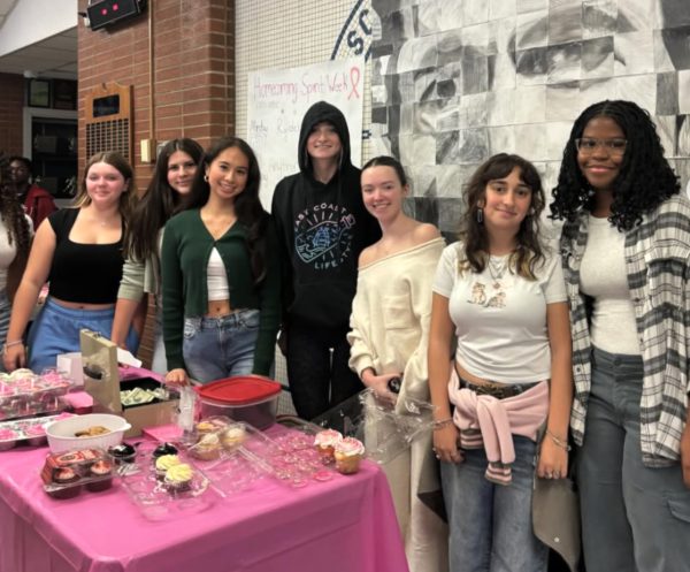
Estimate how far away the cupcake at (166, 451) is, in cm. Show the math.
Edges: (152, 456), (177, 449)
Actual size ≈ 5.8 cm
Size in the image = √((177 − 152)² + (456 − 449)²) = 26 px
Focal length ≈ 680 px
Distance from the camera = focal length × actual size ÷ size in the image = 680 × 5.8 ÷ 26 = 151.7 cm
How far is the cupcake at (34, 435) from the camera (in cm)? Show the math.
Edges: (26, 439), (46, 439)
Actual size ≈ 5.0 cm
Size in the image = 46 − 26 = 20 px
Distance from the camera = focal length × actual size ÷ size in the image = 680 × 5.0 ÷ 20 = 170.0 cm
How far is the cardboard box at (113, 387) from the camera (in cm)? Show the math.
Edges: (79, 342), (176, 418)
Actual size ≈ 31.7 cm
Size in the image = √((176 − 79)² + (418 − 342)²) = 123 px
Distance from the camera = focal length × actual size ÷ size in the image = 680 × 31.7 ÷ 123 = 175.3 cm
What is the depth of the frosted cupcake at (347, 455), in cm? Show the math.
Edges: (349, 436), (349, 474)
Actual size ≈ 8.4 cm
Size in the image = 474 − 436 = 38 px
Distance from the camera = focal length × actual size ÷ size in the image = 680 × 8.4 ÷ 38 = 150.3 cm
